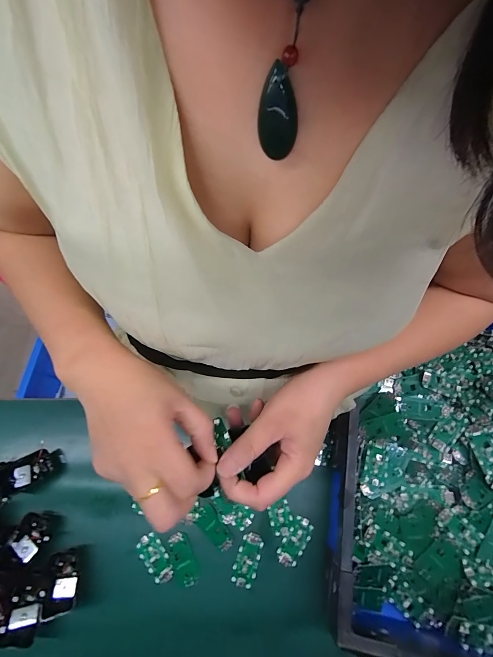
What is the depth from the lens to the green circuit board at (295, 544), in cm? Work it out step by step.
Opposite edges: (305, 517), (280, 563)
Actual size parallel to the image plane ≈ 7.5 cm
Size in the image = √((305 - 280)² + (563 - 517)²) = 52 px
Focal length ≈ 300 px
Distance = focal length · actual size / size in the image = 300 · 7.5 / 52 = 43.3 cm
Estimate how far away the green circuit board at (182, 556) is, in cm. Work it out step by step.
Opposite edges: (177, 531), (189, 586)
Actual size parallel to the image plane ≈ 7.8 cm
Size in the image = √((189 - 177)² + (586 - 531)²) = 56 px
Distance = focal length · actual size / size in the image = 300 · 7.8 / 56 = 41.8 cm
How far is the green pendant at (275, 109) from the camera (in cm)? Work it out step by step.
Opposite edges: (277, 59), (277, 160)
Actual size parallel to the image plane ≈ 4.1 cm
Size in the image = 160 - 59 = 101 px
Distance = focal length · actual size / size in the image = 300 · 4.1 / 101 = 12.2 cm
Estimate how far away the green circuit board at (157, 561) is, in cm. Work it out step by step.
Opposite edges: (143, 535), (168, 582)
Actual size parallel to the image plane ≈ 7.4 cm
Size in the image = √((168 - 143)² + (582 - 535)²) = 53 px
Distance = focal length · actual size / size in the image = 300 · 7.4 / 53 = 41.9 cm
